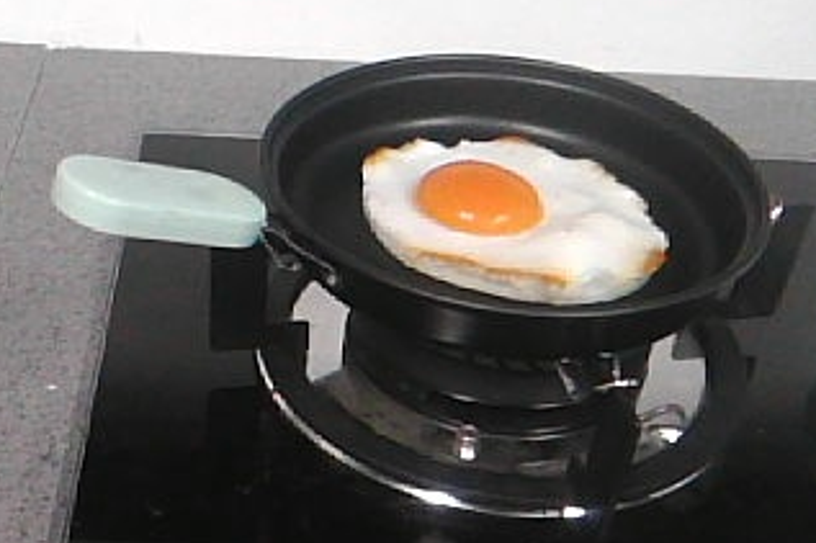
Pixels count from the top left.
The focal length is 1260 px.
If the egg located at <516, 220> were in the middle of the frame, which direction, left or right, would the camera turn to put the pale green handle located at <109, 194> there instead?
Answer: Left.
Swinging the camera to the right, is the pale green handle located at <109, 194> lost from view later or earlier than the middle of the current shot?
Answer: Earlier.
